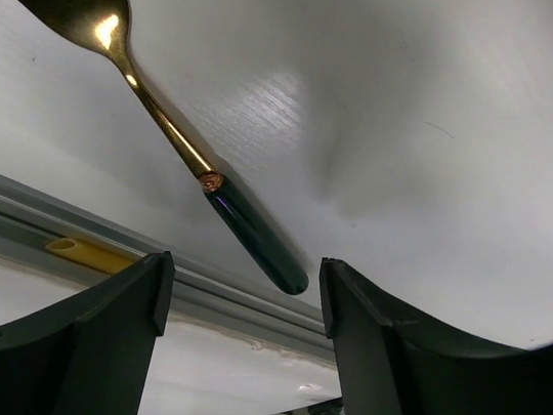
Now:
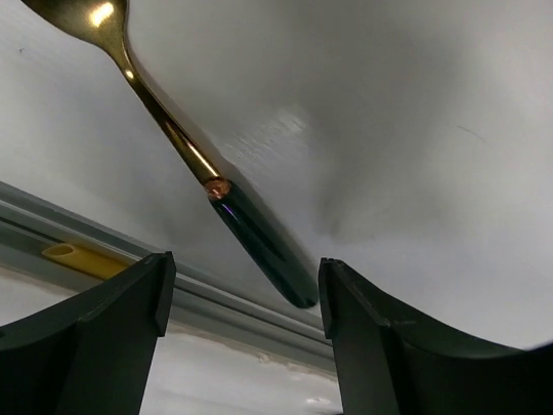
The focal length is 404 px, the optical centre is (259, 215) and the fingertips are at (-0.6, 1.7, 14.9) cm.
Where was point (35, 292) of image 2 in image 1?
[41, 284]
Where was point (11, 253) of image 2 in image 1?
[17, 248]
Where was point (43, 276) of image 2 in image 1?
[48, 269]
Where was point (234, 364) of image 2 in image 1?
[229, 352]
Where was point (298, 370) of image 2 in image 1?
[290, 356]
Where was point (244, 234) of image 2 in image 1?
[237, 225]
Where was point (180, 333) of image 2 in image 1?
[178, 322]
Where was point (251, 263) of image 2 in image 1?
[245, 254]
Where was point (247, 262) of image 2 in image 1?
[241, 252]
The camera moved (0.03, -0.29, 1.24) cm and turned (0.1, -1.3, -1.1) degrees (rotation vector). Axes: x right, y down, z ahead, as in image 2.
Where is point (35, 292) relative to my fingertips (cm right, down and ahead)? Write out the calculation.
Match in image 1: (41, 284)
Lens distortion: small
Without the rotation = (41, 284) rotated by (-0.1, 1.3, 1.1) degrees = (51, 280)
Disparity in x = 51 - 35 = 16 px
Pixels from centre = 51 - 259 = -208 px
Depth = (focal length * move right - pixels from centre * move ahead) / disparity = (404 * 0.03 - (-208) * 1.24) / 16 = (12.12 - (-257.92)) / 16 = 270.04 / 16 = 16.9 cm
Right of the camera = (x - centre x) * depth / focal length = (35 - 259) * 16.9 / 404 = -9.4 cm
Down from the camera = (y - centre y) * depth / focal length = (292 - 215) * 16.9 / 404 = 3.2 cm
Offset = (right, down, depth) - fingertips = (-9.4, 3.2, 16.9) - (-0.6, 1.7, 14.9) = (-8.8, 1.5, 2.0) cm
Between the fingers? no
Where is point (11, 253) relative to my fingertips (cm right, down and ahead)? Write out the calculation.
Match in image 1: (17, 248)
Lens distortion: small
Without the rotation = (17, 248) rotated by (-0.1, 1.3, 1.1) degrees = (29, 244)
Disparity in x = 29 - 11 = 18 px
Pixels from centre = 29 - 259 = -230 px
Depth = (focal length * move right - pixels from centre * move ahead) / disparity = (404 * 0.03 - (-230) * 1.24) / 18 = (12.12 - (-285.2)) / 18 = 297.32 / 18 = 16.5 cm
Right of the camera = (x - centre x) * depth / focal length = (11 - 259) * 16.5 / 404 = -10.1 cm
Down from the camera = (y - centre y) * depth / focal length = (253 - 215) * 16.5 / 404 = 1.6 cm
Offset = (right, down, depth) - fingertips = (-10.1, 1.6, 16.5) - (-0.6, 1.7, 14.9) = (-9.5, -0.1, 1.6) cm
Between the fingers? no
